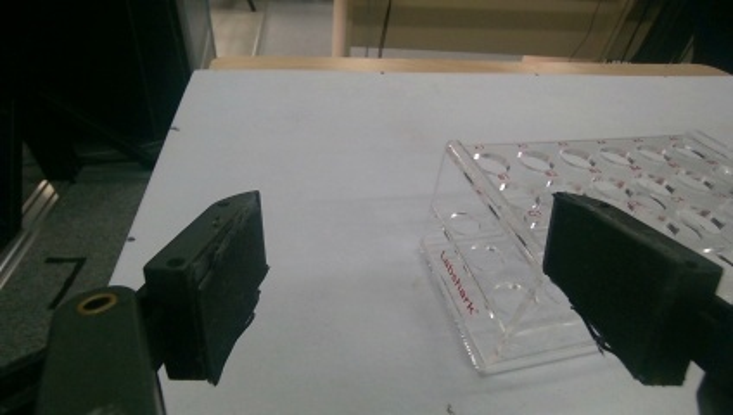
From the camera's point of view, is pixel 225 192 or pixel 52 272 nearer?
pixel 225 192

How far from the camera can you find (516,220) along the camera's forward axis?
0.139 m

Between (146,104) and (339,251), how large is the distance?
1.329m

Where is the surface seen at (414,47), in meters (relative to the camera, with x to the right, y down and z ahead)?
(0.207, -0.663, 1.558)

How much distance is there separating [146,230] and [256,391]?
11.9 cm

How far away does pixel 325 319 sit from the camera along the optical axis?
0.180 metres

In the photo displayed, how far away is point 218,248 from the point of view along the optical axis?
0.074 m

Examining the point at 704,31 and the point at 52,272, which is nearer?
the point at 52,272

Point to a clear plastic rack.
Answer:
(524, 220)

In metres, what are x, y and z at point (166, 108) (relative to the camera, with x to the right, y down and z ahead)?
(-0.705, -0.351, 1.330)

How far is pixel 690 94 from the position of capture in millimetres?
461

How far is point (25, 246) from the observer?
1078 mm

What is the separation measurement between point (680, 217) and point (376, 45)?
1.530 meters

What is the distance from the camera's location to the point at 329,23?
2.976 metres

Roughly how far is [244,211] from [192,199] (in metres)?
0.171

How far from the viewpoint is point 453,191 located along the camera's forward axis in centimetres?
19.6

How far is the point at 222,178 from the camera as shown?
254mm

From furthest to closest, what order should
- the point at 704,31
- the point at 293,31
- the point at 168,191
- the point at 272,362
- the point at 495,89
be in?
1. the point at 293,31
2. the point at 704,31
3. the point at 495,89
4. the point at 168,191
5. the point at 272,362
